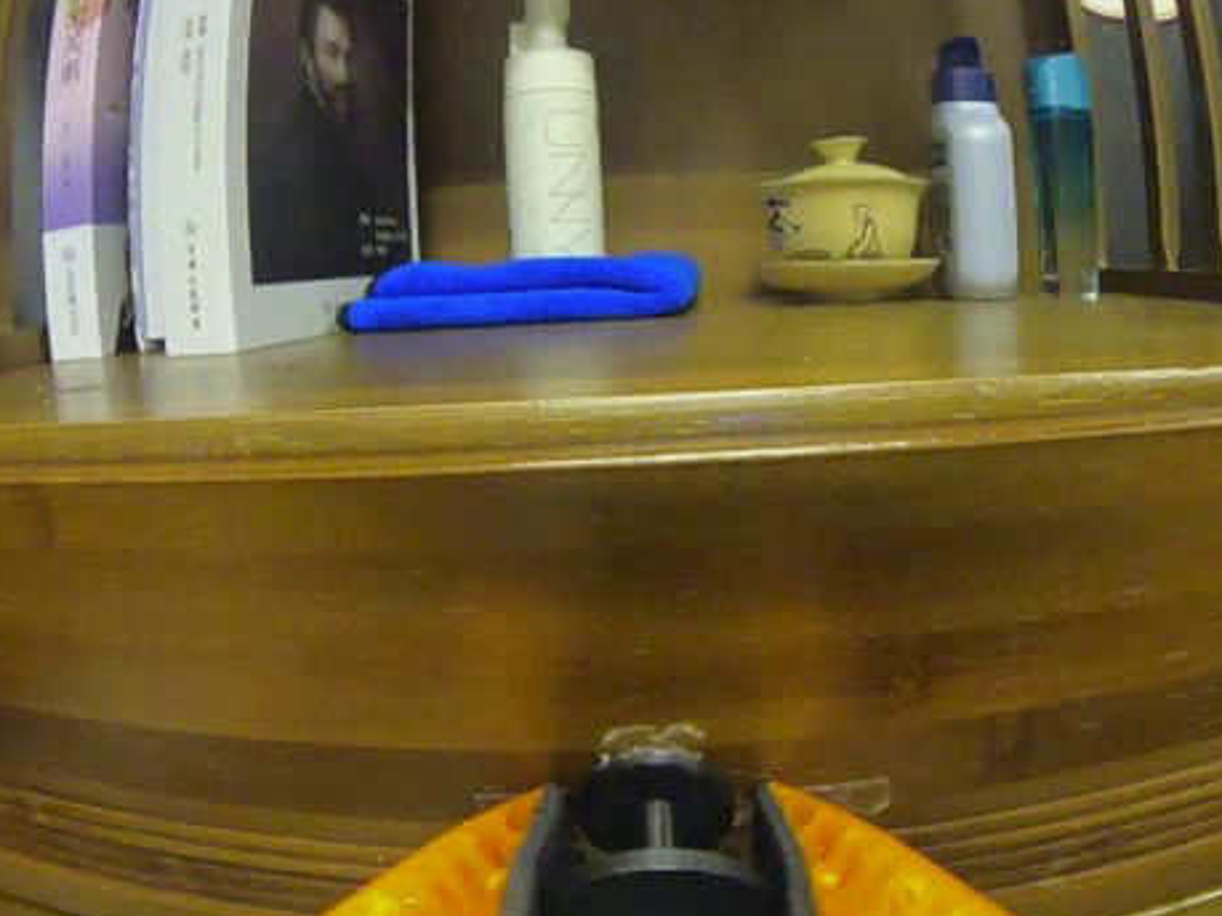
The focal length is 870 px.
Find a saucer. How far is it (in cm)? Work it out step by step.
Position in the image: (853, 283)
Edge pixels: (762, 280), (930, 277)
Apparent size = sqrt((930 - 762)^2 + (280 - 277)^2) = 168 px
Actual size ≈ 7.5 cm
Depth = focal length * actual size / apparent size = 870 * 7.5 / 168 = 38.8 cm
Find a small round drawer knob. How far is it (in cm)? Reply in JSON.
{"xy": [658, 909], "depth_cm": 10.7}
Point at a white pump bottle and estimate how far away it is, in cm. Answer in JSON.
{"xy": [549, 123], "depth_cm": 36.0}
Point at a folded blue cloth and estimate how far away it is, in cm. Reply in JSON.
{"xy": [525, 291], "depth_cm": 33.7}
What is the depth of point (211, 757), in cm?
14.5
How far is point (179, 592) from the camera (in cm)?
14.1
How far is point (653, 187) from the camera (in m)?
0.47
